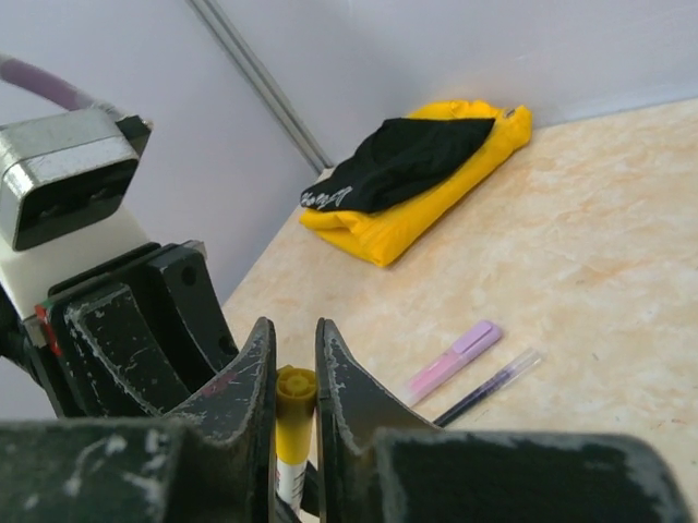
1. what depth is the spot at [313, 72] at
about 832 mm
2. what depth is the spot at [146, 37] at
about 746 mm
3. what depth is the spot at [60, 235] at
about 163 mm
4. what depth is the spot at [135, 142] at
about 163 mm
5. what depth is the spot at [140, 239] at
about 190 mm
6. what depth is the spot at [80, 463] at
about 31 mm
